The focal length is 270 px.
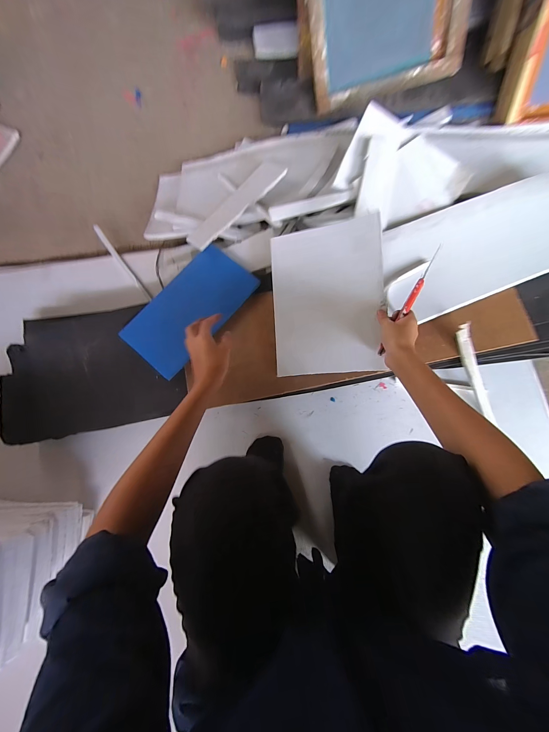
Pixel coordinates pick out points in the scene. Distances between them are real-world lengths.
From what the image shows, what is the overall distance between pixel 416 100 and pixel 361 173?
0.477 metres

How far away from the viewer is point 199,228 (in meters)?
0.627

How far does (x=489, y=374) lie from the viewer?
610mm

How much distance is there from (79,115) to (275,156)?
2.243ft

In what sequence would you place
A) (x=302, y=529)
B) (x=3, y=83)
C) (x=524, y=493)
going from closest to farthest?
1. (x=524, y=493)
2. (x=302, y=529)
3. (x=3, y=83)

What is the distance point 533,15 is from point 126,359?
3.928 feet

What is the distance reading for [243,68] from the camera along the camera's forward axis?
811 mm

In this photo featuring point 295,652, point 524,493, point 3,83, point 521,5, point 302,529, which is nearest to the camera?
point 524,493

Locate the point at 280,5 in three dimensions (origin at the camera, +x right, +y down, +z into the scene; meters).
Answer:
(0.018, -1.015, 0.762)

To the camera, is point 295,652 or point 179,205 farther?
point 179,205

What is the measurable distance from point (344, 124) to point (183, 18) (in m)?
0.661

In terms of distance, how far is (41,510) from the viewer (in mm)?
519

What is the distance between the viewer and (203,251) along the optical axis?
23.91 inches

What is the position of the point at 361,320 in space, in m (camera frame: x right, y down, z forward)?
(0.159, -0.083, 0.497)

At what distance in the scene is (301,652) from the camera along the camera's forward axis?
0.410 m

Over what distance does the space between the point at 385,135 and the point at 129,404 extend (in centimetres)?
77.4

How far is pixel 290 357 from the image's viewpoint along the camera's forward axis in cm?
55.2

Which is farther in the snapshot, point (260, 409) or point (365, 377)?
point (260, 409)

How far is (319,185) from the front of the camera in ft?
2.064

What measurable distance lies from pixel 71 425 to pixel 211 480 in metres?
0.355

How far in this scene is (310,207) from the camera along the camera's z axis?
580 mm

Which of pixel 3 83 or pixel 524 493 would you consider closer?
pixel 524 493

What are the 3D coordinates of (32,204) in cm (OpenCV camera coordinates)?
(-73.9, -49.5, 83.6)
